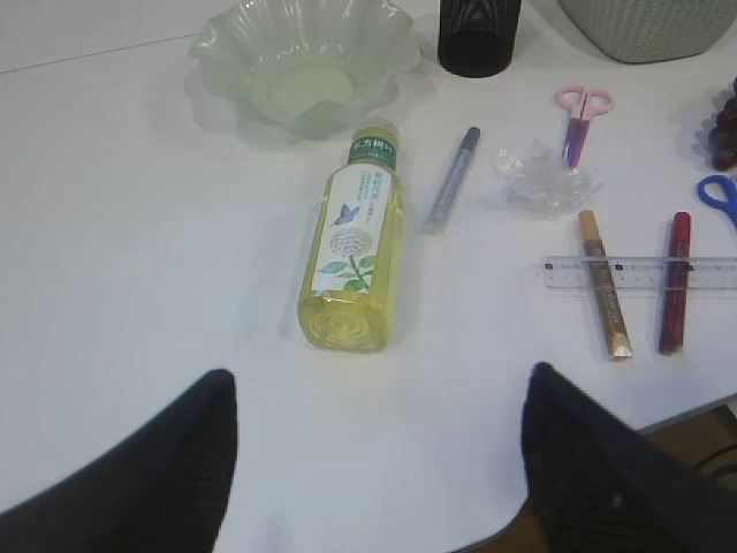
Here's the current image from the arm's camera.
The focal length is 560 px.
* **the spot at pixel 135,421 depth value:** 37.0 centimetres
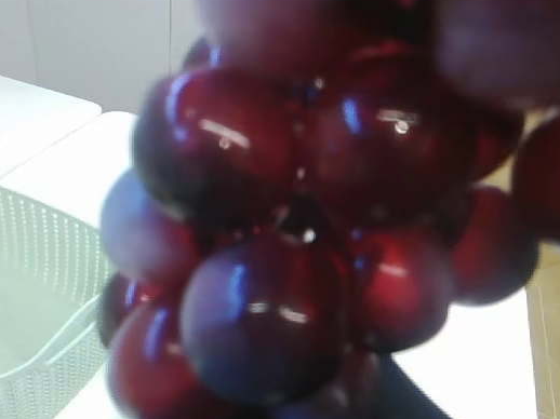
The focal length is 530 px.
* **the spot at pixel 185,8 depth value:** 122.5 centimetres
